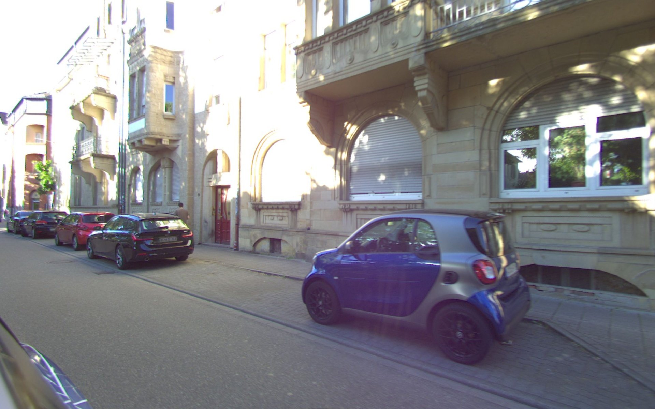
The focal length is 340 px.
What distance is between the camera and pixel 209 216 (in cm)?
1385

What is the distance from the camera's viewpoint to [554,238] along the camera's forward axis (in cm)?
570

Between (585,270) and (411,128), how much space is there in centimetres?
416

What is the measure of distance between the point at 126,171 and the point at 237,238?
1142 cm

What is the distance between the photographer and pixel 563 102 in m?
5.95

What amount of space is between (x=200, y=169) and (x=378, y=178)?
28.1 feet

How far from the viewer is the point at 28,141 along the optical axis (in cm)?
4234

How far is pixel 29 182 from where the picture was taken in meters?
41.9

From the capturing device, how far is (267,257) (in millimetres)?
10333

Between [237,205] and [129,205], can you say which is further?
[129,205]

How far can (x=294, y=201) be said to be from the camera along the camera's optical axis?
420 inches

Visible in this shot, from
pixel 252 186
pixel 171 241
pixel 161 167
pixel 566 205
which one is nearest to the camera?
pixel 566 205

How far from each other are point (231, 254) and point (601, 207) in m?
9.48

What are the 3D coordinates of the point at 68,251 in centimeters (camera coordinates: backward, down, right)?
(-1285, 177, -961)

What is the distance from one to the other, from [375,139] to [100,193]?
20.2m

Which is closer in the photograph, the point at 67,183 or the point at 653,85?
the point at 653,85

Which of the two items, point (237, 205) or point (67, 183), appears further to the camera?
point (67, 183)

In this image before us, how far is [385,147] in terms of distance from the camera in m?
8.17

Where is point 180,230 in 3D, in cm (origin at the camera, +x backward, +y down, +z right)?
(-930, 71, -388)

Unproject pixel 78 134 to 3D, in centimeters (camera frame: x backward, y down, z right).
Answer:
(-2588, -509, -1851)

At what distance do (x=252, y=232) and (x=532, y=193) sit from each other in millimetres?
8185

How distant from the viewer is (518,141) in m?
6.33

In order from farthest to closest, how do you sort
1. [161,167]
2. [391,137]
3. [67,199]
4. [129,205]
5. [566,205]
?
[67,199], [129,205], [161,167], [391,137], [566,205]
